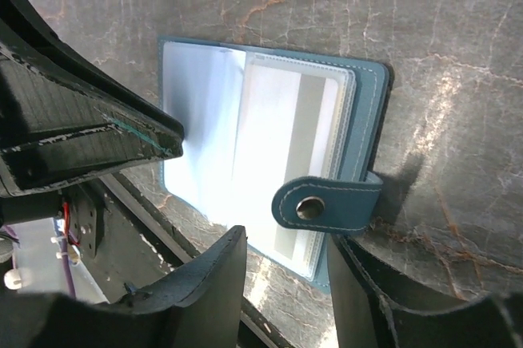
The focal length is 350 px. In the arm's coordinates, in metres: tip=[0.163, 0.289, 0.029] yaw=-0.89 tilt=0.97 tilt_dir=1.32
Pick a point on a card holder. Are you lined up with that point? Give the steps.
Card holder: pixel (299, 191)
Where the gripper would land if lowered vertically: (305, 226)
Gap right in the image ≈ 0.023 m
Gap up in the image ≈ 0.022 m
Image right, in the arm's axes = (cos(yaw), sin(yaw)) = (cos(-0.89), sin(-0.89)) = (0.629, -0.777)
Image up, in the arm's axes = (-sin(yaw), cos(yaw)) = (0.777, 0.629)
Move = gap right × image right + gap up × image up = 0.023 × (0.629, -0.777) + 0.022 × (0.777, 0.629) = (0.032, -0.004) m
Target = tip + move = (0.163, 0.289) + (0.032, -0.004) = (0.195, 0.285) m
Distance to move = √(0.032² + (-0.004)²) = 0.032 m
Lined up (within 0.02 m)? 0.032 ≥ 0.02, so no
